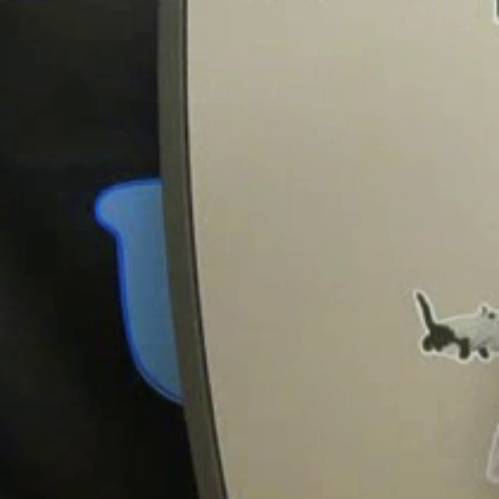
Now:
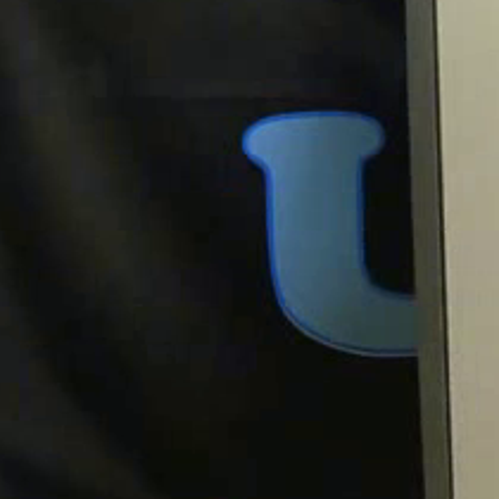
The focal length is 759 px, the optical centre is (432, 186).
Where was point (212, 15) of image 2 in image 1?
[63, 80]
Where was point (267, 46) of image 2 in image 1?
[114, 110]
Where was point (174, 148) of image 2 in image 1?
[33, 214]
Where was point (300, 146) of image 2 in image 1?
[146, 211]
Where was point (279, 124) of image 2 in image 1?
[128, 190]
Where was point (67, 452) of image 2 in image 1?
out of view
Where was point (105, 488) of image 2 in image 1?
out of view
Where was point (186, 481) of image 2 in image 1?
out of view
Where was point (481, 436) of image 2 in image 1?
out of view
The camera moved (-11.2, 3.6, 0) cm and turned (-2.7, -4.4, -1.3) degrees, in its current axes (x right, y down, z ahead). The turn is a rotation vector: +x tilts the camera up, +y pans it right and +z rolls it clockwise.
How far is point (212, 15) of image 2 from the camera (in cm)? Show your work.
Match in image 1: (63, 80)
Lens distortion: too large to triangulate
Depth by eye ≈ 84.3 cm
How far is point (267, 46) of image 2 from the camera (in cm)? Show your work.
Match in image 1: (114, 110)
Lens distortion: too large to triangulate
Depth by eye ≈ 84.1 cm
